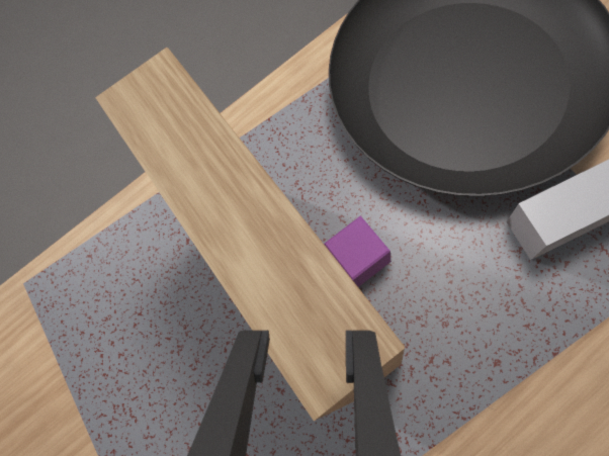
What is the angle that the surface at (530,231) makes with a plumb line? approximately 1 deg
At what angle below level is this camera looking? approximately 69 deg
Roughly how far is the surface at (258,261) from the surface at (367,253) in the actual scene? approximately 5.9 in
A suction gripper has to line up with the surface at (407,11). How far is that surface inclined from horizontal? approximately 27 deg
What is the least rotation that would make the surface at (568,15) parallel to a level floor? approximately 35 deg
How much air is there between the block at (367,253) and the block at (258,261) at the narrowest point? approximately 0.3 in
